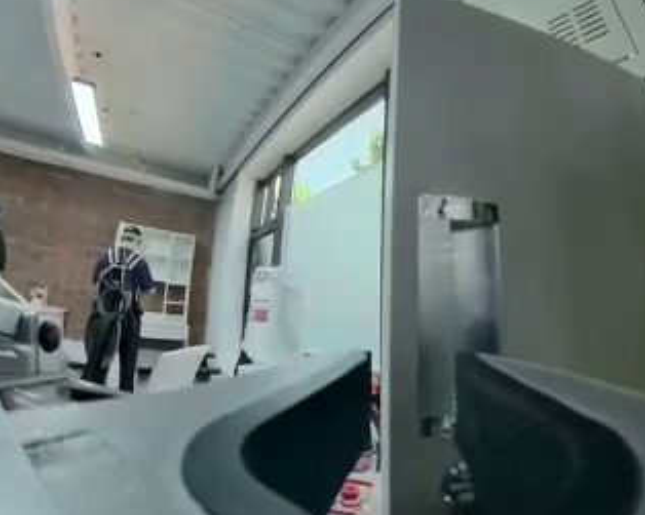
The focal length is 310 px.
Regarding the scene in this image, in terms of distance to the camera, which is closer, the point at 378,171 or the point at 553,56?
the point at 553,56

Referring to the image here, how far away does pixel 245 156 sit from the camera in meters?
3.721

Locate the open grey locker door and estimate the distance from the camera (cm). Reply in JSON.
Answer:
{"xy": [545, 204], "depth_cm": 13.4}

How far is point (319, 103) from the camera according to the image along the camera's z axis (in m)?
2.267

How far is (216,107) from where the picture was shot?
9.901 ft

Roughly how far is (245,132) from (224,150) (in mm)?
678

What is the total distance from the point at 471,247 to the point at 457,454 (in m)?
0.094

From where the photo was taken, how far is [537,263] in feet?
0.429

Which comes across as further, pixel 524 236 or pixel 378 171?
pixel 378 171

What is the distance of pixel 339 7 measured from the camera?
1.639m

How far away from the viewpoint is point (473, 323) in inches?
4.98

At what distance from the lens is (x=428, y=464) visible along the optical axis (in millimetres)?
119

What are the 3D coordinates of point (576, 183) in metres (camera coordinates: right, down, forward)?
(0.145, -0.039, 0.137)

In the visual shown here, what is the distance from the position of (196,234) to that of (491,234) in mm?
4996

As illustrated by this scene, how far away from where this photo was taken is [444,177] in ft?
0.438

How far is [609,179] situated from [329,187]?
7.771 ft

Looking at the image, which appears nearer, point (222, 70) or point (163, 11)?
point (163, 11)

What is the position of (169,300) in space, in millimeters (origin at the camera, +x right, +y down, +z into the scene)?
(-2136, 632, 4417)

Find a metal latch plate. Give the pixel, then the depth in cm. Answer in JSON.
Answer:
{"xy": [450, 308], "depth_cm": 12.7}
